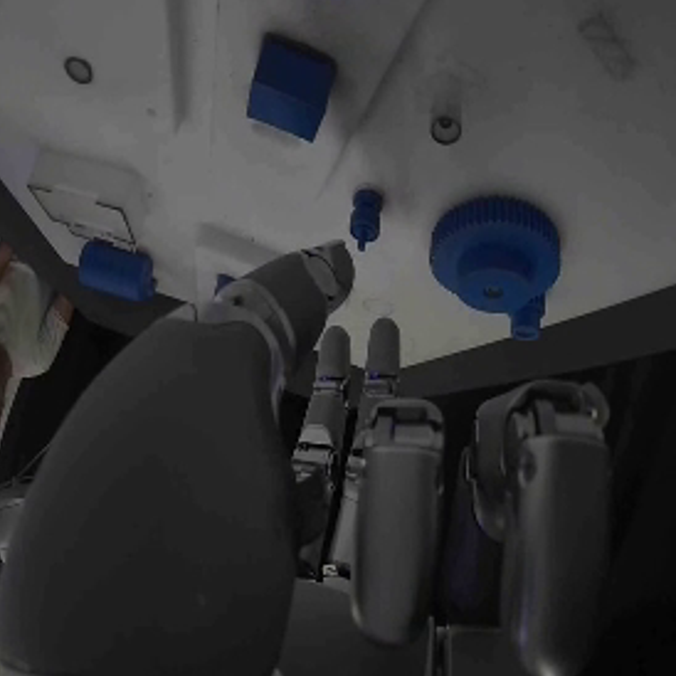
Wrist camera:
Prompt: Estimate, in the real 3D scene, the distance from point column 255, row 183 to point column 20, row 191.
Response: 7.5 in

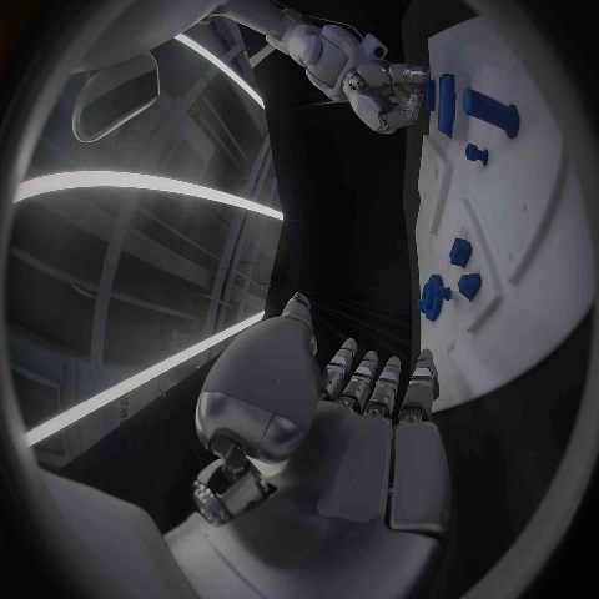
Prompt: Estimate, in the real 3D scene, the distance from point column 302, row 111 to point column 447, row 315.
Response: 57.1 in

